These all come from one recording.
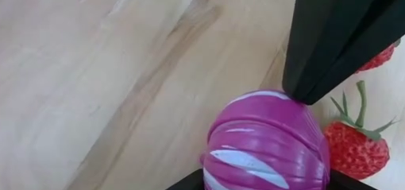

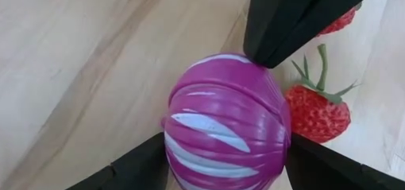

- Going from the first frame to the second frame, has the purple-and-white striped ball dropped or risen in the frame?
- Risen
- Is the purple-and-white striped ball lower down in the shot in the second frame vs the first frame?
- No
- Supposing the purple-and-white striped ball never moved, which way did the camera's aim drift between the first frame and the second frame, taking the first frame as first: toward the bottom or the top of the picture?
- The bottom
